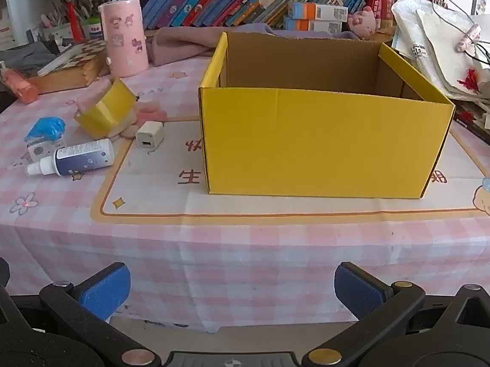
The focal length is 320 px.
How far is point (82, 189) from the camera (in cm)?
34.1
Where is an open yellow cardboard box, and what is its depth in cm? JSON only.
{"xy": [322, 140], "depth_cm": 27.3}
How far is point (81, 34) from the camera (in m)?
0.752
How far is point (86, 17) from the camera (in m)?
0.838
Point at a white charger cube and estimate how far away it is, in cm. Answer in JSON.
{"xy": [149, 136], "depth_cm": 38.4}
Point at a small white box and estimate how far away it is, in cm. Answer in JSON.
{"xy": [39, 151], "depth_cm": 37.4}
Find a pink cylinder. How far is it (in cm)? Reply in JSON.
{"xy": [124, 38], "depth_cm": 56.0}
